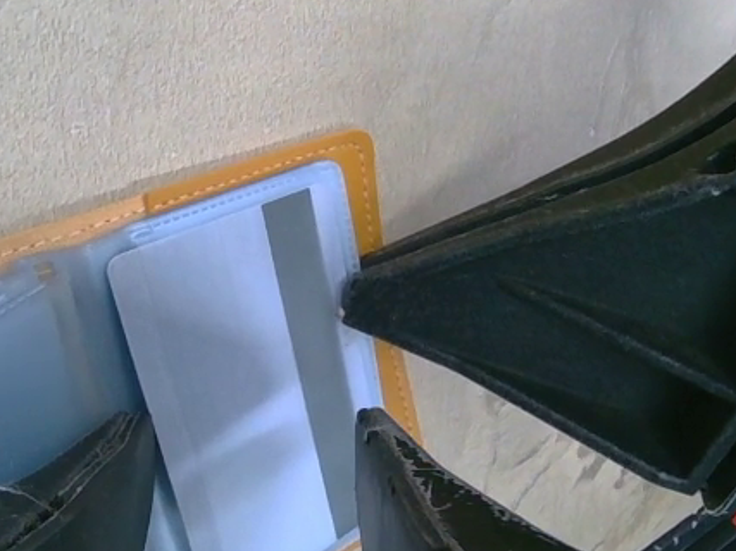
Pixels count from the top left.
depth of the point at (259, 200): 6.1 inches.
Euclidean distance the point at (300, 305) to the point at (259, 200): 1.0 inches.
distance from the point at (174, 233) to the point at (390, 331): 2.0 inches.
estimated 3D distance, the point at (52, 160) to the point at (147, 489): 2.5 inches.
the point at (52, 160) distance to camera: 5.1 inches.
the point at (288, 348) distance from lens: 6.4 inches.
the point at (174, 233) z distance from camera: 5.6 inches.
